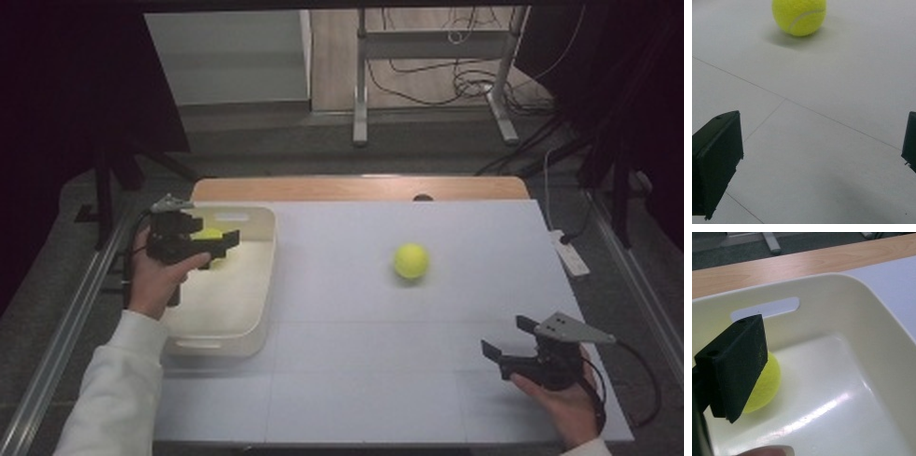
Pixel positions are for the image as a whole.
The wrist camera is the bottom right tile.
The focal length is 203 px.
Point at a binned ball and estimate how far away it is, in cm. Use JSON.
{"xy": [762, 383], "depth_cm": 18.3}
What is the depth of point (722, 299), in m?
0.178
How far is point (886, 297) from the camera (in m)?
0.335
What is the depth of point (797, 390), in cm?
23.0
